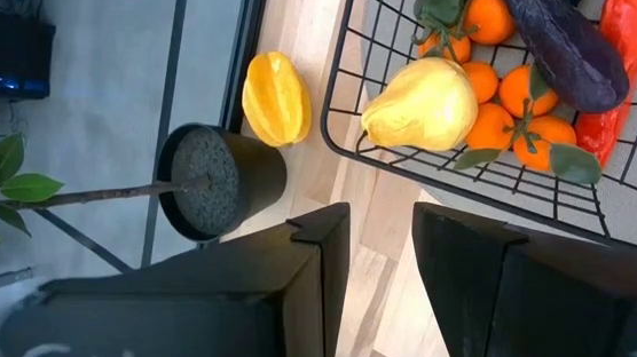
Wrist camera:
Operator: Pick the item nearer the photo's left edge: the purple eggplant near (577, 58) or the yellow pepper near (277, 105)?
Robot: The yellow pepper.
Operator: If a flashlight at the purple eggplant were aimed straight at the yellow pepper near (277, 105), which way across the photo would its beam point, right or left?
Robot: Left.
